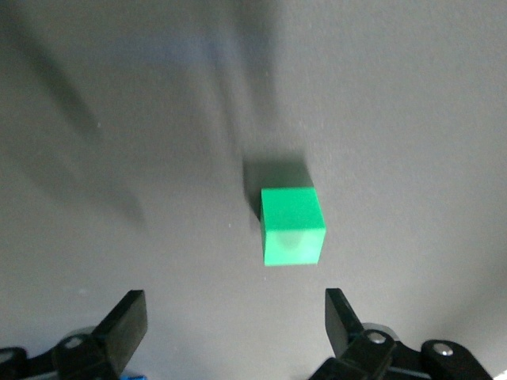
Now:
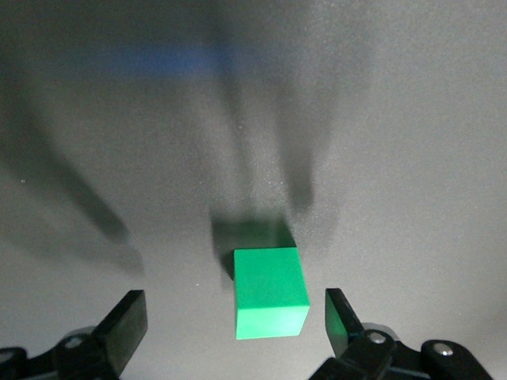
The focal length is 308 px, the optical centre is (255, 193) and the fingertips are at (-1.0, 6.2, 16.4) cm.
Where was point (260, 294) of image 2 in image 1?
[285, 219]
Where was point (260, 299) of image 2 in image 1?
[284, 224]
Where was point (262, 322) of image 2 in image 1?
[287, 246]
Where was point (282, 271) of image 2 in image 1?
[302, 206]
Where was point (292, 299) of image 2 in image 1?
[312, 224]
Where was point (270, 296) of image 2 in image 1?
[293, 221]
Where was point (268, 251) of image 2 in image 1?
[290, 190]
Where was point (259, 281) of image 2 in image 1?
[283, 212]
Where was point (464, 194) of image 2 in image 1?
[460, 134]
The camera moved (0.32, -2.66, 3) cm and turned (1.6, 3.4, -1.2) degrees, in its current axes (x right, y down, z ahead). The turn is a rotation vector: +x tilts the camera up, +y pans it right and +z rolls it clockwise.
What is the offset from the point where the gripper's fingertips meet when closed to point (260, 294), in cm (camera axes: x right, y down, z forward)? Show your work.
In image 1: (285, 219)
Lens distortion: small
With the camera's turn undone = (285, 219) rotated by (-1.6, -3.4, 1.2) degrees = (266, 228)
Disparity in y = 228 - 294 = -66 px
Pixels from centre = 228 - 193 = 35 px
Depth = (focal length * move down - pixels from centre * move ahead) / disparity = (308 * (-2.66) - 35 * 3) / (-66) = (-819.28 - 105) / (-66) = -924.28 / (-66) = 14.0 cm
Right of the camera = (x - centre x) * depth / focal length = (260 - 255) * 14.0 / 308 = 0.2 cm
Down from the camera = (y - centre y) * depth / focal length = (294 - 193) * 14.0 / 308 = 4.6 cm
From the fingertips = (right, down, depth) - fingertips = (0.2, 4.6, 14.0) - (-1.0, 6.2, 16.4) = (1.2, -1.6, -2.4) cm
Would the fingertips close on that exact spot? maybe
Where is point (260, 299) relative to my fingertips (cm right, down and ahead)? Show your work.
In image 1: (284, 224)
Lens distortion: small
With the camera's turn undone = (284, 224) rotated by (-1.6, -3.4, 1.2) degrees = (265, 233)
Disparity in y = 233 - 299 = -66 px
Pixels from centre = 233 - 193 = 40 px
Depth = (focal length * move down - pixels from centre * move ahead) / disparity = (308 * (-2.66) - 40 * 3) / (-66) = (-819.28 - 120) / (-66) = -939.28 / (-66) = 14.2 cm
Right of the camera = (x - centre x) * depth / focal length = (260 - 255) * 14.2 / 308 = 0.2 cm
Down from the camera = (y - centre y) * depth / focal length = (299 - 193) * 14.2 / 308 = 4.9 cm
From the fingertips = (right, down, depth) - fingertips = (0.2, 4.9, 14.2) - (-1.0, 6.2, 16.4) = (1.2, -1.3, -2.2) cm
Would the fingertips close on that exact spot? maybe
